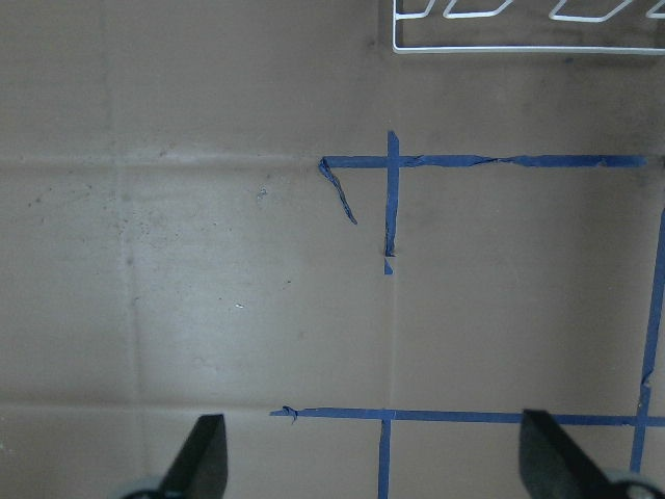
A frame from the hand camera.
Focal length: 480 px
Seen from the camera, pixel x=397, y=330 lies at a depth of 45 centimeters.
The range from the camera to pixel x=104, y=447 is 50 centimeters.
Measured from the camera, pixel x=224, y=390 is 48 centimeters away.
The distance from the camera to pixel x=339, y=109 is 42 centimeters.
Pixel x=34, y=401 appears at a camera distance of 49 centimeters.
Seen from the camera, pixel x=281, y=276 lies at a depth of 45 centimeters.
The photo places pixel x=53, y=98 at a depth of 43 centimeters.
